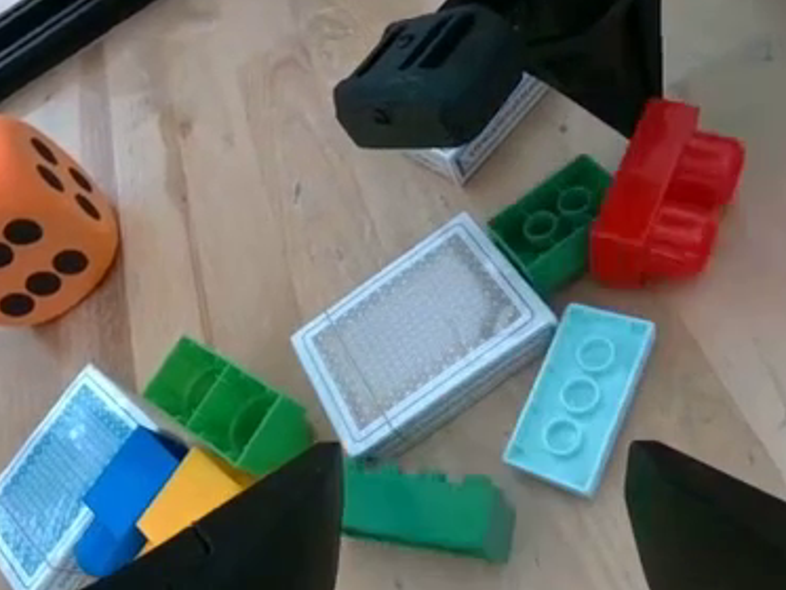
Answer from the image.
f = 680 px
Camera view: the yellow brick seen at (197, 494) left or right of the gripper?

left

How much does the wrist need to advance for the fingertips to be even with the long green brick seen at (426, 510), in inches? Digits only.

3.6

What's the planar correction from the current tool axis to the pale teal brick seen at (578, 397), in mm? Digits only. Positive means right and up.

[45, -42]

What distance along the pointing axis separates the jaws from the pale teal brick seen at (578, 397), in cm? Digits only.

11.9

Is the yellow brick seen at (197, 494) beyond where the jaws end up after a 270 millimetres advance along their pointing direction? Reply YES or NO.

NO

